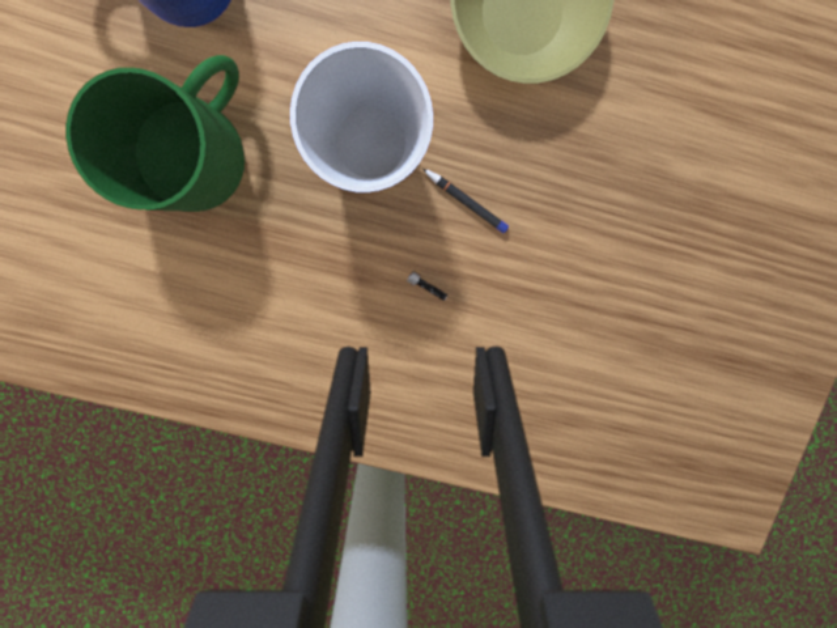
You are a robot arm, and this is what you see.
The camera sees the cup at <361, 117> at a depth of 40.1 cm.
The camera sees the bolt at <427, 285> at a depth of 42.4 cm.
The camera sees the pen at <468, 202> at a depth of 41.2 cm.
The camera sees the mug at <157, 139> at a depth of 39.9 cm.
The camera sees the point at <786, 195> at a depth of 43.0 cm.
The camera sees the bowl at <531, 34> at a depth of 39.4 cm.
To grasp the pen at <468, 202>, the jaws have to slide right.
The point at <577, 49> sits 35.0 cm from the gripper's fingertips.
